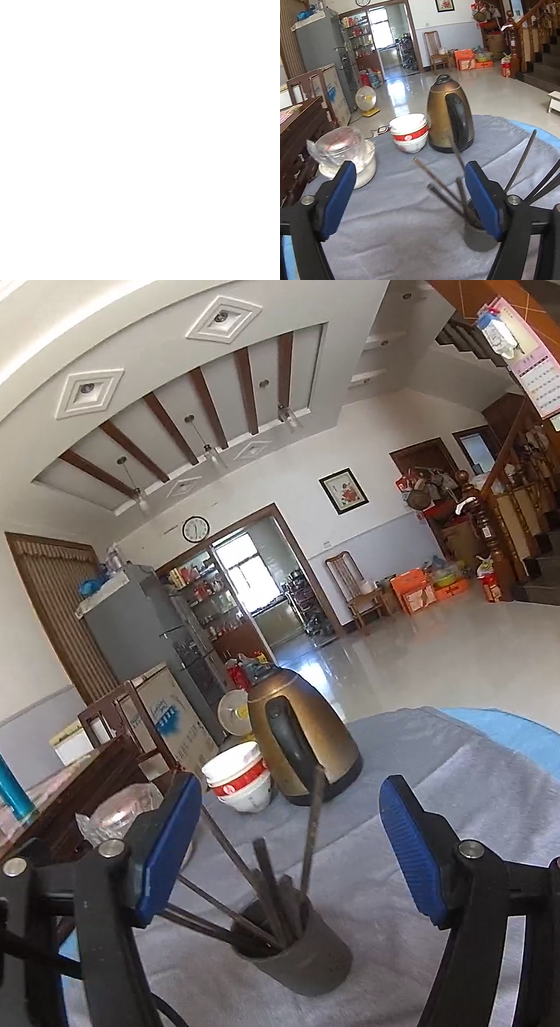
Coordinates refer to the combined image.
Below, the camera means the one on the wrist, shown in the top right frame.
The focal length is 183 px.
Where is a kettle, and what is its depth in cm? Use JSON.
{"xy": [450, 115], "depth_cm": 50.3}
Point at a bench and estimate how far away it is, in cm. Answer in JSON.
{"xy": [403, 238], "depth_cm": 32.8}
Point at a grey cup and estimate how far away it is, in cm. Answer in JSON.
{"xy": [477, 237], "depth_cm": 24.7}
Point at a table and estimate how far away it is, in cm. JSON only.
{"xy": [397, 224], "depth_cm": 36.6}
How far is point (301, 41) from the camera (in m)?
2.40
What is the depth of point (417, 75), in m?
4.49
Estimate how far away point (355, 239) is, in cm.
33.7
